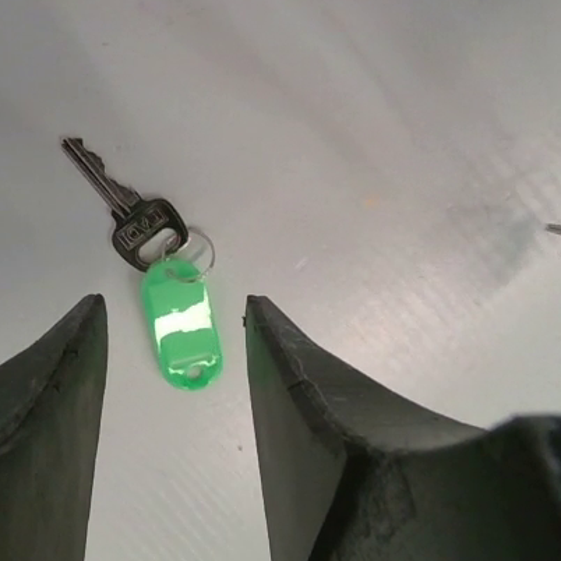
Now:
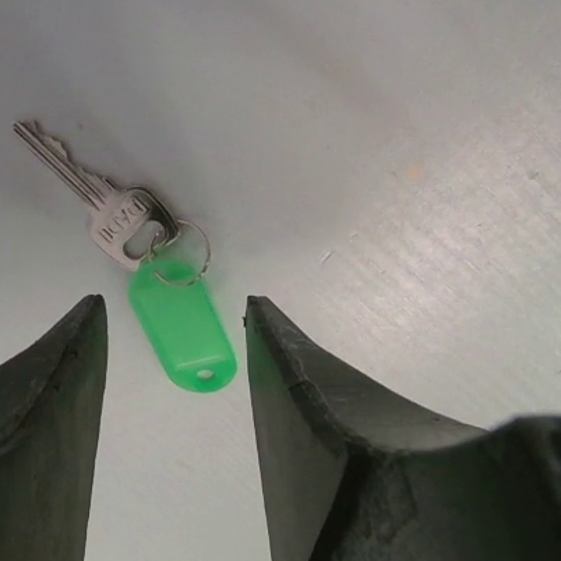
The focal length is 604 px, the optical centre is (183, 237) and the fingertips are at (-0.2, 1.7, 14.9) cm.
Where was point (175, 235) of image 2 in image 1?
[186, 241]
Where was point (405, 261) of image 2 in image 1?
[361, 272]
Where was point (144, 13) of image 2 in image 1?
[184, 65]
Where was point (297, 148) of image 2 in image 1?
[288, 175]
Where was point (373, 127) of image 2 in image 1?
[343, 164]
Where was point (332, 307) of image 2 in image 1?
[305, 311]
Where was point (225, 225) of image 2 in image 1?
[226, 235]
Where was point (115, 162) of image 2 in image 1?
[142, 178]
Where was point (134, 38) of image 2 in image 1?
[174, 82]
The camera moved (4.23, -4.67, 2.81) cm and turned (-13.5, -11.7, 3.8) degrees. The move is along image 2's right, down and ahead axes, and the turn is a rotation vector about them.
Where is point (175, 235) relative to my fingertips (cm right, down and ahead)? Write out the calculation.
In image 1: (186, 241)
Lens distortion: small
Corrected for the turn = (186, 241) rotated by (13.5, 11.7, -3.8) degrees = (309, 90)
Shift in y = 90 - 235 = -145 px
Pixels from centre = 90 - 237 = -147 px
Depth = (focal length * move down - pixels from centre * move ahead) / shift = (604 * (-4.67) - (-147) * 2.81) / (-145) = (-2820.68 - (-413.07)) / (-145) = -2407.61 / (-145) = 16.6 cm
Right of the camera = (x - centre x) * depth / focal length = (175 - 183) * 16.6 / 604 = -0.2 cm
Down from the camera = (y - centre y) * depth / focal length = (235 - 237) * 16.6 / 604 = -0.1 cm
From the fingertips = (right, down, depth) - fingertips = (-0.2, -0.1, 16.6) - (-0.2, 1.7, 14.9) = (0.0, -1.8, 1.7) cm
Between the fingers? no
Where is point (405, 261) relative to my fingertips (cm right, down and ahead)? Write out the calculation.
In image 1: (361, 272)
Lens distortion: small
Corrected for the turn = (361, 272) rotated by (13.5, 11.7, -3.8) degrees = (508, 107)
Shift in y = 107 - 261 = -154 px
Pixels from centre = 107 - 237 = -130 px
Depth = (focal length * move down - pixels from centre * move ahead) / shift = (604 * (-4.67) - (-130) * 2.81) / (-154) = (-2820.68 - (-365.3)) / (-154) = -2455.38 / (-154) = 15.9 cm
Right of the camera = (x - centre x) * depth / focal length = (405 - 183) * 15.9 / 604 = 5.8 cm
Down from the camera = (y - centre y) * depth / focal length = (261 - 237) * 15.9 / 604 = 0.6 cm
From the fingertips = (right, down, depth) - fingertips = (5.8, 0.6, 15.9) - (-0.2, 1.7, 14.9) = (6.0, -1.1, 1.0) cm
Between the fingers? no
